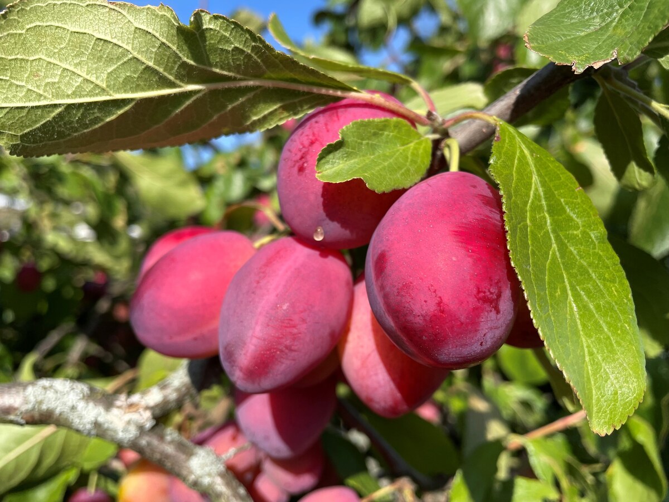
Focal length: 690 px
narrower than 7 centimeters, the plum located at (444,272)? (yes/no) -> Yes
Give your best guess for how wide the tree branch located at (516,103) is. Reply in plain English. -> The breadth of the tree branch located at (516,103) is about 0.7 centimeters.
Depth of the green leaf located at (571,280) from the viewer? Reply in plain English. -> In camera coordinates, the green leaf located at (571,280) has a depth of 16.5 centimeters.
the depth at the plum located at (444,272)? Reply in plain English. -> The z-distance from the camera to the plum located at (444,272) is 16.3 centimeters.
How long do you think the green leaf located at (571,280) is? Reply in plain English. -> In real life, the green leaf located at (571,280) is about 7.6 centimeters long.
